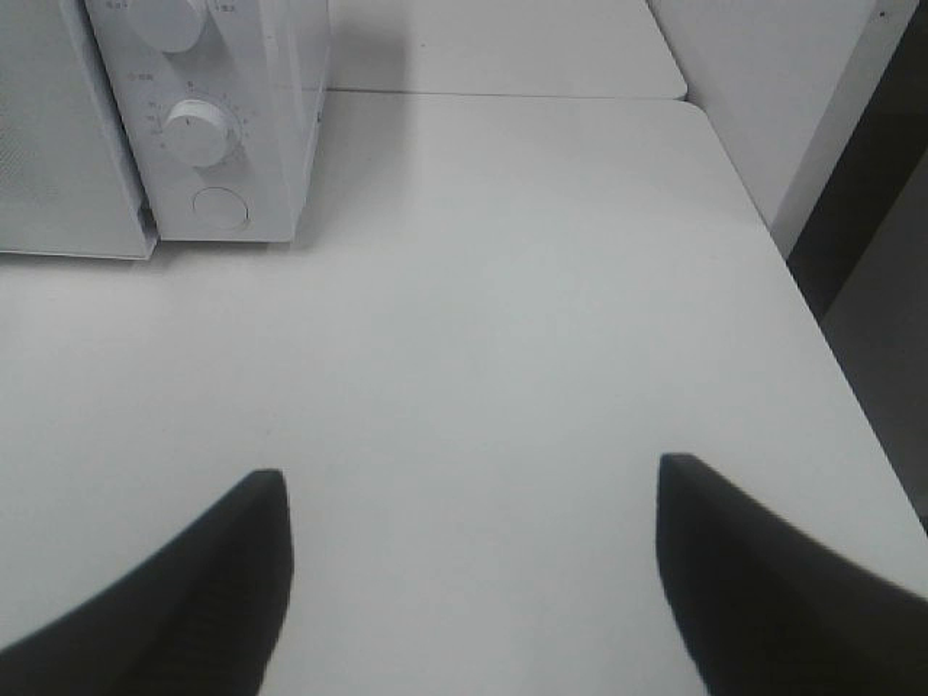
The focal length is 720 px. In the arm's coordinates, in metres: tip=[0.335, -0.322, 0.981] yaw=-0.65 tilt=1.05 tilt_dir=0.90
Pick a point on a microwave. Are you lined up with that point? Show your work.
Microwave: at (218, 131)
Where the gripper would land if it went straight down: below the picture
Gap right in the picture ≈ -0.132 m
Gap up in the picture ≈ 0.307 m
Picture right, in the arm's axes = (cos(yaw), sin(yaw)) = (cos(-0.65), sin(-0.65)) = (0.796, -0.605)
Picture up, in the arm's axes = (-sin(yaw), cos(yaw)) = (0.605, 0.796)
Move = gap right * picture right + gap up * picture up = -0.132 * (0.796, -0.605) + 0.307 * (0.605, 0.796) = (0.081, 0.324) m
Goal = tip + move = (0.335, -0.322) + (0.081, 0.324) = (0.416, 0.002) m
Length of the move = sqrt(0.081^2 + 0.324^2) = 0.334 m
Lined up (within 0.02 m)? 0.334 >= 0.02, so no
